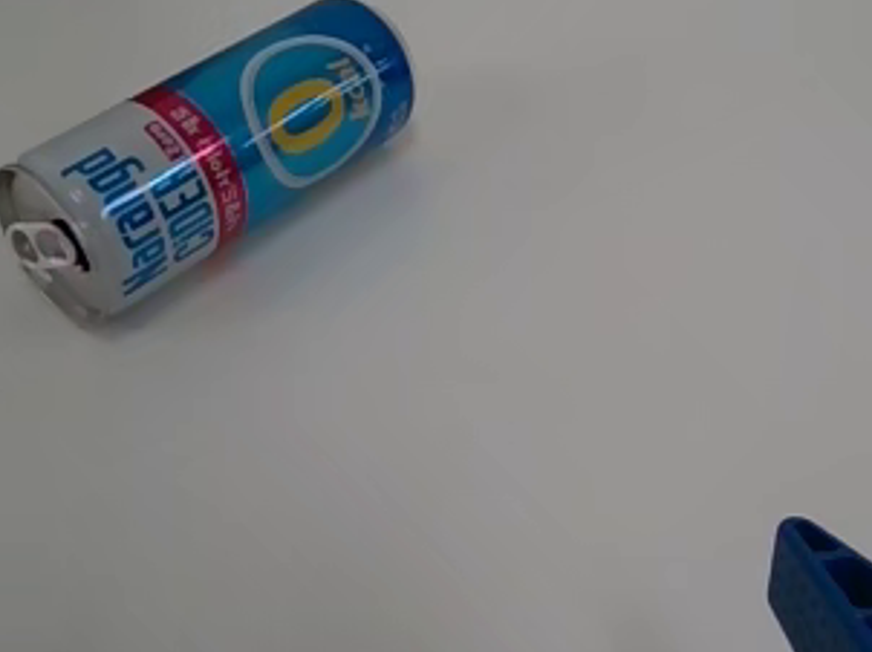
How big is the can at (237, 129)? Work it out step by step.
True span ≈ 13.8 cm
Opposite edges: (24, 265), (394, 30)
Span in the image = √((394 − 24)² + (265 − 30)²) = 438 px
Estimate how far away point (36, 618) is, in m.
0.257
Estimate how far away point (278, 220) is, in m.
0.369
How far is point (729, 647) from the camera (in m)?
0.243
